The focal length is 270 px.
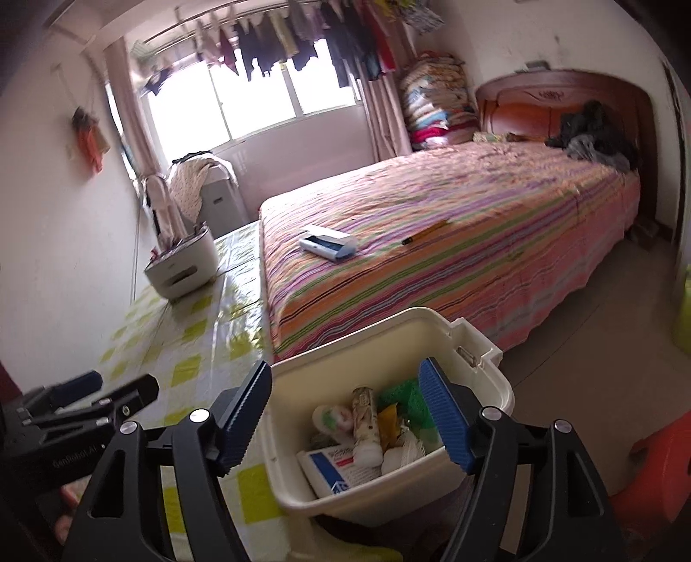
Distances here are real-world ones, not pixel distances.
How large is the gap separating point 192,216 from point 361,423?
2210 mm

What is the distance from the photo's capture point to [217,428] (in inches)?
2.77

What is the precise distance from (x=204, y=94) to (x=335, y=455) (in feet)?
9.951

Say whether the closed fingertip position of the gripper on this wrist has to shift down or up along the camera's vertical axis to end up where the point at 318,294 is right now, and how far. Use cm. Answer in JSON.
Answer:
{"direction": "up", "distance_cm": 3.5}

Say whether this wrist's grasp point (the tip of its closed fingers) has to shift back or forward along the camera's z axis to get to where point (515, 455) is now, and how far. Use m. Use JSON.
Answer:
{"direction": "back", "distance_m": 0.078}

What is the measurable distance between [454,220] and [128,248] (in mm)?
1570

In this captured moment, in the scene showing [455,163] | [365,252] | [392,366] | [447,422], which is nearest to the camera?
[447,422]

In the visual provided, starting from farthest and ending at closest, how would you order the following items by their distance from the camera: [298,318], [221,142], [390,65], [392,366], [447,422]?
1. [221,142]
2. [390,65]
3. [298,318]
4. [392,366]
5. [447,422]

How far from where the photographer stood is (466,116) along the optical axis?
6.272 feet

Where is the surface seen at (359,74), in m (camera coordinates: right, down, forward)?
(0.139, -2.126, 1.942)

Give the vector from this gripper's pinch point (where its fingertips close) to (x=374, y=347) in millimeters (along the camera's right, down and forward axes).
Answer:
(32, 26, 174)

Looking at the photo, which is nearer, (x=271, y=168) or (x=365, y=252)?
(x=365, y=252)

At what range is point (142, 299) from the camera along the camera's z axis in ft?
2.417

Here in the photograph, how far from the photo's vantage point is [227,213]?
2.065 m

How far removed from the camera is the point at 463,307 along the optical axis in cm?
50.4

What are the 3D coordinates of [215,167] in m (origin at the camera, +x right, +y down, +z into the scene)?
(-1.087, -1.048, 1.864)

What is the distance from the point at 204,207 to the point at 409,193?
1.881 metres

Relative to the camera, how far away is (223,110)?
6.624 feet

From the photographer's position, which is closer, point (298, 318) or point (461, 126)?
point (298, 318)

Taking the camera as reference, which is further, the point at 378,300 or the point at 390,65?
the point at 390,65

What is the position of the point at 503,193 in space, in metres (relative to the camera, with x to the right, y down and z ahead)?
(0.419, -0.266, 0.583)

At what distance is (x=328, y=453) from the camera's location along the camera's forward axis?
0.841 ft

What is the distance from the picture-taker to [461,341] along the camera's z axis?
26.3 centimetres

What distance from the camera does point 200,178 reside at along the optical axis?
1.824 metres

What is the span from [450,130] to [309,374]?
2507mm

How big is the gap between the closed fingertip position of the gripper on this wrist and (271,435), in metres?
0.148

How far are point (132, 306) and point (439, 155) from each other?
1.663 metres
